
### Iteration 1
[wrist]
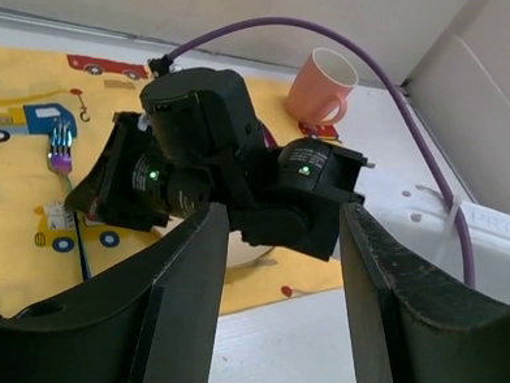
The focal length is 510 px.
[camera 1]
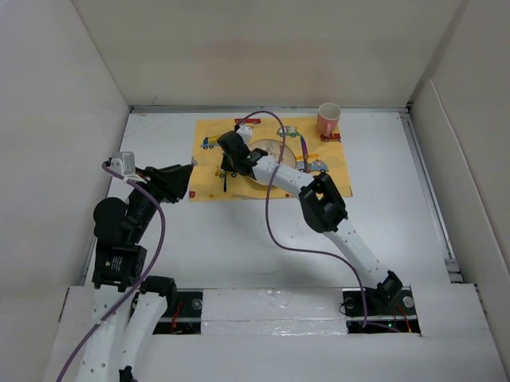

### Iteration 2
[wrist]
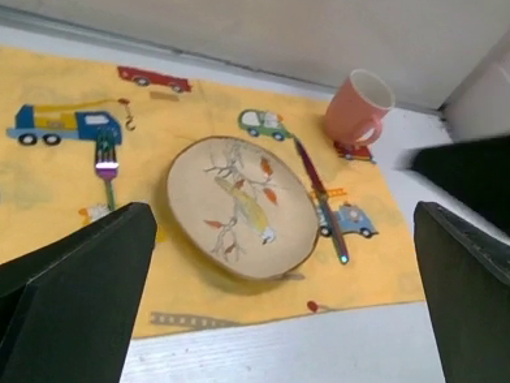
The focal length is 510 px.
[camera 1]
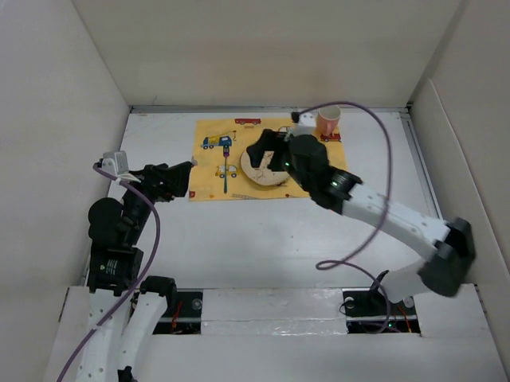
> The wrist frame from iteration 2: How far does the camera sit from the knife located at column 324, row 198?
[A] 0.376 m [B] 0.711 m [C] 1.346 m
B
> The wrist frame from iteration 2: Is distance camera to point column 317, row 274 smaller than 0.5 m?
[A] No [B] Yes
A
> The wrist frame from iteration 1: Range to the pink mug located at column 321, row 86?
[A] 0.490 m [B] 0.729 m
B
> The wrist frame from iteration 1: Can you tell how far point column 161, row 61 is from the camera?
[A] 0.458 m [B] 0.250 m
A
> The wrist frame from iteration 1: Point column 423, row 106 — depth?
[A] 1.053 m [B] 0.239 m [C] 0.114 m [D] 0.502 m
A
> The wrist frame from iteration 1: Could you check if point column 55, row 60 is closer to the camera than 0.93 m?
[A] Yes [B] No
A
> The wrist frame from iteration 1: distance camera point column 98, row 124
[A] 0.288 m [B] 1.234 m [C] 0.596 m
C
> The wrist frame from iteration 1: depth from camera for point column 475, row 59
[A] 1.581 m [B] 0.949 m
B
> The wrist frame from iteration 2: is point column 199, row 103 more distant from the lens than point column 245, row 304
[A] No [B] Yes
B
